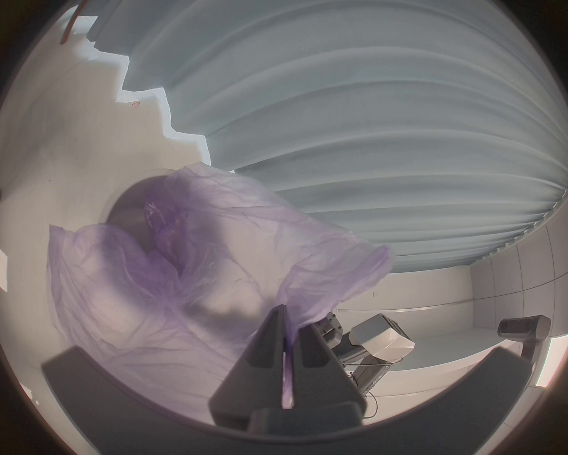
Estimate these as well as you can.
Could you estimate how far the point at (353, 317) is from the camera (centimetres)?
About 208.6 centimetres

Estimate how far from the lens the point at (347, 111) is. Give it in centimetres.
About 32.3 centimetres

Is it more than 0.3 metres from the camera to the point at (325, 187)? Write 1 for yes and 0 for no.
1

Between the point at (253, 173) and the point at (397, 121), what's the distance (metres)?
About 0.535 metres

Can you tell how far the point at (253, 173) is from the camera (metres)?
About 0.611 metres

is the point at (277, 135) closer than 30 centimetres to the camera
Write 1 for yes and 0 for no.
0

